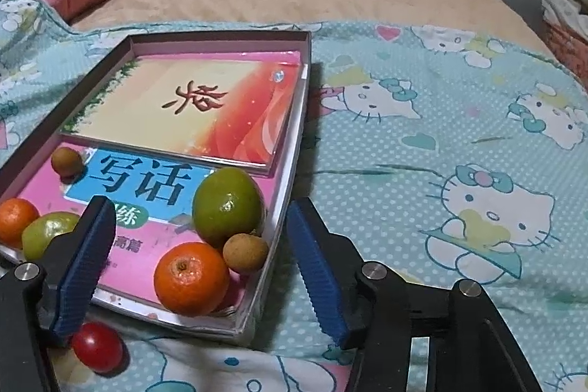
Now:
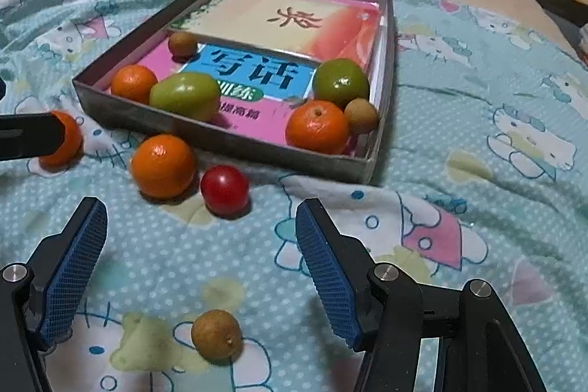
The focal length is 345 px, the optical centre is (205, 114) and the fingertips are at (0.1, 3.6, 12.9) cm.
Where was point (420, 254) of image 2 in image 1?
out of view
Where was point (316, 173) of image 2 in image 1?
[187, 335]
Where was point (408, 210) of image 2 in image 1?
[292, 379]
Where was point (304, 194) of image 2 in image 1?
[174, 356]
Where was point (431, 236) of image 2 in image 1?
out of view
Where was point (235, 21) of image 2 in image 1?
[129, 112]
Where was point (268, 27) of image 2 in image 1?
[163, 116]
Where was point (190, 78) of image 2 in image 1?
[59, 216]
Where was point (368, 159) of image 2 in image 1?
[238, 330]
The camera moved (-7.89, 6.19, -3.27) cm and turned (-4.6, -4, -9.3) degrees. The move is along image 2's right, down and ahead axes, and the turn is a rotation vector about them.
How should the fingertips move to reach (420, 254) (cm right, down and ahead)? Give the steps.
Match in image 1: out of view, so can't triangulate
Depth ≈ 14.1 cm
Right of the camera ≈ 11.1 cm
Down from the camera ≈ 7.2 cm
Offset = (right, down, depth) - fingertips = (11.1, 7.2, 14.1) - (0.1, 3.6, 12.9) = (11.0, 3.6, 1.2) cm
Between the fingers? no
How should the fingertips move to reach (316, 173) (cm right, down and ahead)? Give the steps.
Match in image 1: (187, 335)
Lens distortion: too large to triangulate
Depth ≈ 18.5 cm
Right of the camera ≈ 6.3 cm
Down from the camera ≈ 3.3 cm
Offset = (right, down, depth) - fingertips = (6.3, 3.3, 18.5) - (0.1, 3.6, 12.9) = (6.2, -0.3, 5.6) cm
Between the fingers? no
